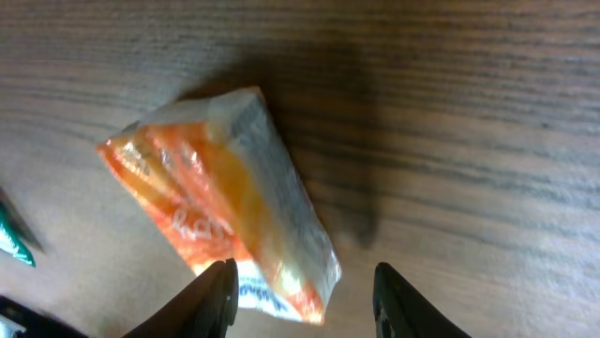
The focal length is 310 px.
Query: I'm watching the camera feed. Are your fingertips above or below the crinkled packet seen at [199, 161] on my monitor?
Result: below
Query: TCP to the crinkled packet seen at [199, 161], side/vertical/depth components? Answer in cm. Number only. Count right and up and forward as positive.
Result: -2.4, +4.2, -0.4
